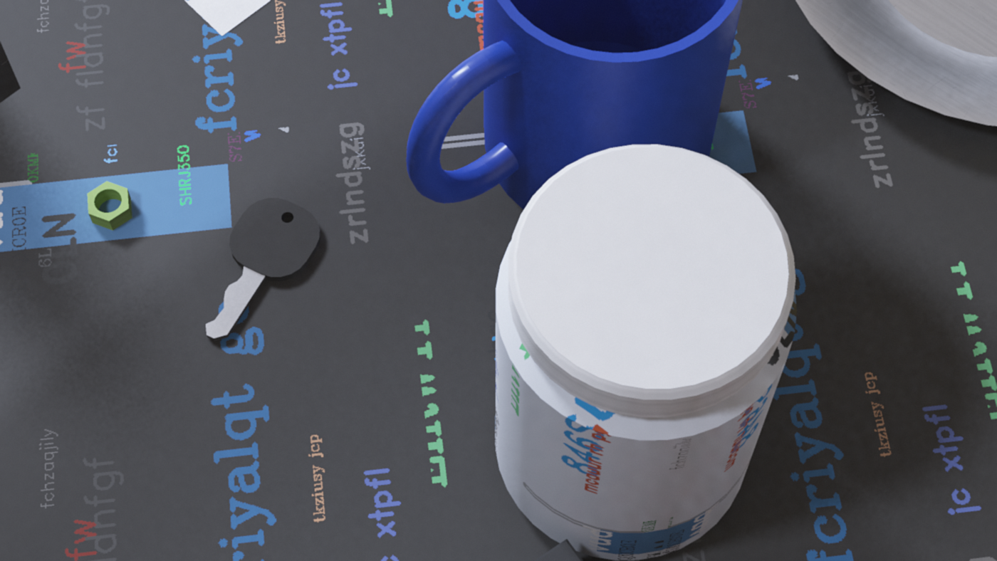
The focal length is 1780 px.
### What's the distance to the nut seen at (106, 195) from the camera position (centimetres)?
57.4

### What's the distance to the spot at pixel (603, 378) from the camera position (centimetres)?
41.7

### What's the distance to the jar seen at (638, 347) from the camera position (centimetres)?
42.1

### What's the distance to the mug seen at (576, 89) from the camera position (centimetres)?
49.8

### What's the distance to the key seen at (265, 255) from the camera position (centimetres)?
56.4

